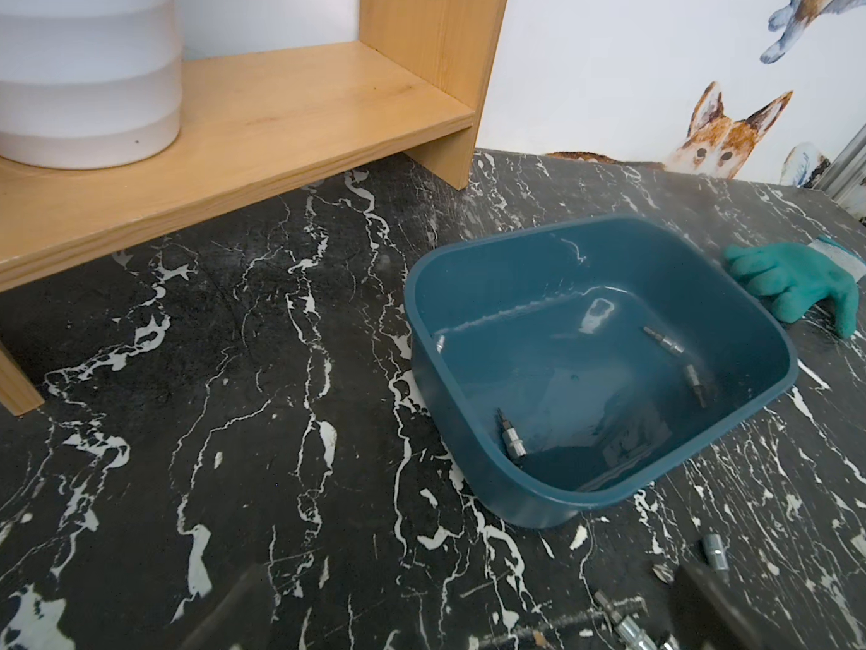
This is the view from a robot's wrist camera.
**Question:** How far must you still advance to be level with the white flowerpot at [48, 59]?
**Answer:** 14.0 cm.

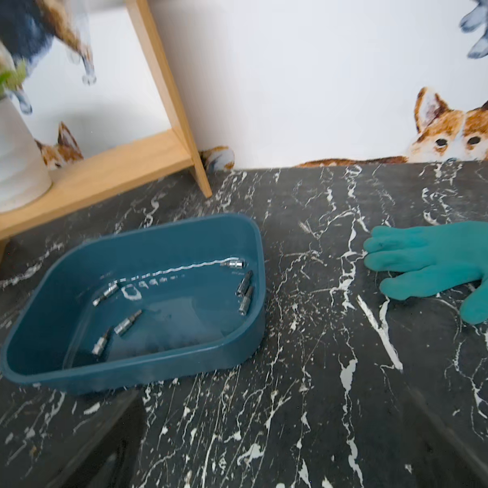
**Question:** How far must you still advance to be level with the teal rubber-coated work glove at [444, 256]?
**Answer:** 20.2 cm.

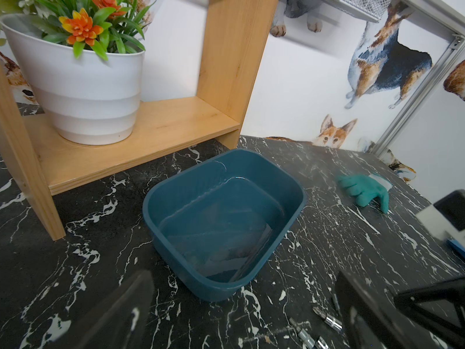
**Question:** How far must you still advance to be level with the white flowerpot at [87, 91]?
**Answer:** 16.0 cm.

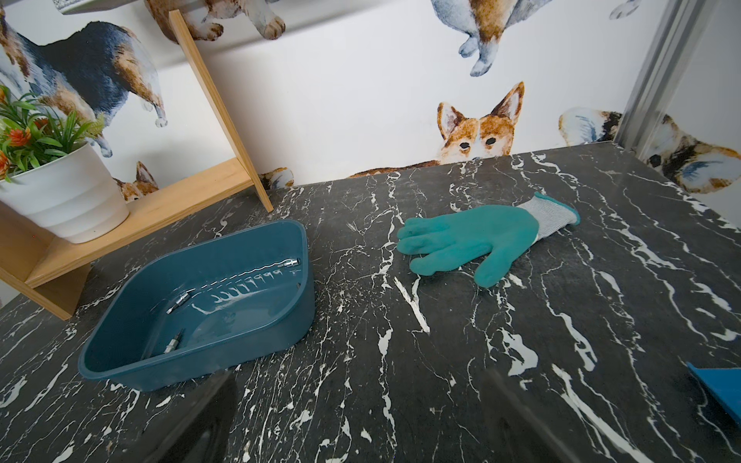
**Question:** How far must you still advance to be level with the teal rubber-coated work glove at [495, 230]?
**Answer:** 23.7 cm.

